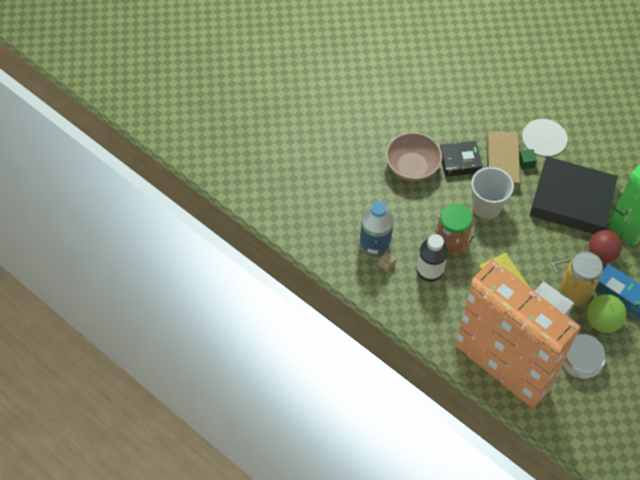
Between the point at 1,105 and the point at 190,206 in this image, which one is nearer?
the point at 1,105

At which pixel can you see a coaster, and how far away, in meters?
(544,137), 2.521 meters

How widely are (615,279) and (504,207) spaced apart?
11.09 inches

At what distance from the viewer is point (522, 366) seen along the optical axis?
2.115 metres

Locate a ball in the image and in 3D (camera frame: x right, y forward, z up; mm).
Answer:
[605,246], at (577, 2317, -13)

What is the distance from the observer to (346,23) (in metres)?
2.682

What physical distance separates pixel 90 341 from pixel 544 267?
138.8 cm

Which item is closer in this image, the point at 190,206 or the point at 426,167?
the point at 426,167

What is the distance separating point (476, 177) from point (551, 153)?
0.739 ft

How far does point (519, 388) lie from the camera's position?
7.172 ft

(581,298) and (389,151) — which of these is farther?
(389,151)

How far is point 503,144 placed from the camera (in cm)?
248.0

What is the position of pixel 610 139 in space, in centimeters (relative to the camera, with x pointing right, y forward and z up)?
(64.0, 252.6, 22.2)

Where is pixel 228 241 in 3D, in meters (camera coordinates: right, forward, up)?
(-0.267, 3.348, -0.004)

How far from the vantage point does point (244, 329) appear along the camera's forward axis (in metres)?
2.175

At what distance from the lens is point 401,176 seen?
2.423m

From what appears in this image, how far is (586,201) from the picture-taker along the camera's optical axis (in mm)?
2399

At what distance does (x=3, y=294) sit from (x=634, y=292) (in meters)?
1.803

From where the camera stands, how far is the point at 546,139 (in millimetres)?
2518
